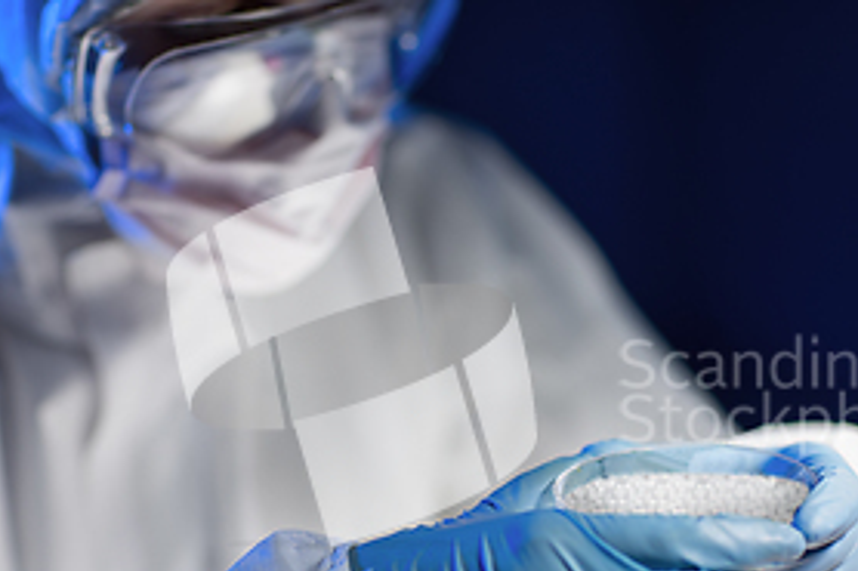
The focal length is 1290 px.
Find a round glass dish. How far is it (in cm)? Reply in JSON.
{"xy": [686, 483], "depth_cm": 46.3}
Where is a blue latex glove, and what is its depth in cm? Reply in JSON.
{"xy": [825, 557], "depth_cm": 51.0}
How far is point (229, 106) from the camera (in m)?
0.63
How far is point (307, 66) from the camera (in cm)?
64.9
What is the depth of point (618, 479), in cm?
46.5
